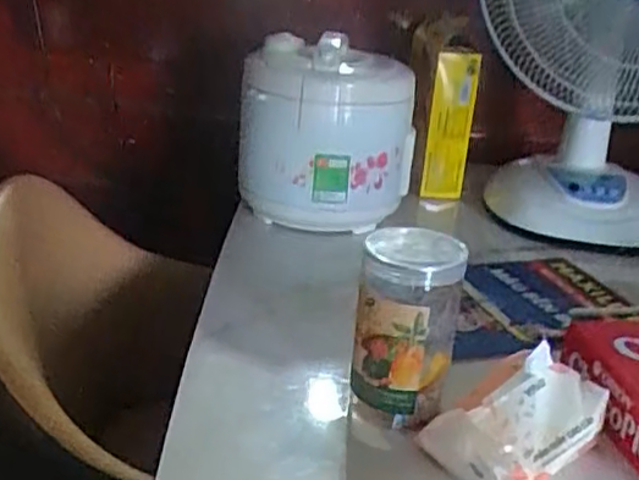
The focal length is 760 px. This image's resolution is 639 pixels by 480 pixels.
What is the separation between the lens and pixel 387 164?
1024 millimetres

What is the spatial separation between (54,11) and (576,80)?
0.812m

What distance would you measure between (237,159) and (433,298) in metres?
0.565

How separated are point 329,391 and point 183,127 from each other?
0.606m

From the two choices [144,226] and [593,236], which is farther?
[144,226]

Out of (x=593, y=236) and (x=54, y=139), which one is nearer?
(x=593, y=236)

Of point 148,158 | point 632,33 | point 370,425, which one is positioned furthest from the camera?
point 148,158

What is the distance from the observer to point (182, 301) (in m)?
1.058

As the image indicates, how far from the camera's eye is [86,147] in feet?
4.306

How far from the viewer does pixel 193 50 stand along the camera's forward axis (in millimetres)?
1029

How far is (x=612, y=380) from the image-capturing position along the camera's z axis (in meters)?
0.632

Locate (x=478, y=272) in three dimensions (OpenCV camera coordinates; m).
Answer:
(0.198, 0.041, 0.949)

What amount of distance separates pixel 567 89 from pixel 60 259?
0.723 m

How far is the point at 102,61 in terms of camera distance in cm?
119.9

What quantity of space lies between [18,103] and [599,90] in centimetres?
97.5

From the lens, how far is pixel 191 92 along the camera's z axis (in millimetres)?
1091

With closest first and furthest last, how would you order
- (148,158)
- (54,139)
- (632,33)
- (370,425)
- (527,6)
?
(370,425), (632,33), (527,6), (148,158), (54,139)

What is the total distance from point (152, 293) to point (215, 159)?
227 mm

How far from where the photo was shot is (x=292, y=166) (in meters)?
1.029

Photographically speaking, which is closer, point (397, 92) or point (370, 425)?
point (370, 425)

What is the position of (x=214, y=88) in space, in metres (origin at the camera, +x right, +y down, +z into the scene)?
(-0.146, -0.210, 1.064)

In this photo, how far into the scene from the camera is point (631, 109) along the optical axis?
39.74 inches

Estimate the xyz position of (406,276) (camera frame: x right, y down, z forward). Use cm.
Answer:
(6.8, 2.9, 59.3)
